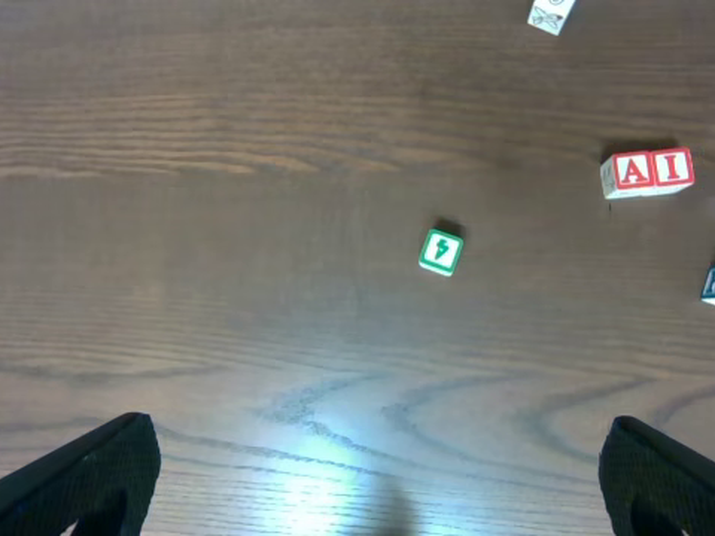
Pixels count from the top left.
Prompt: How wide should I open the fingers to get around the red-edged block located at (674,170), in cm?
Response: For the red-edged block located at (674,170), the width is 3.0 cm.

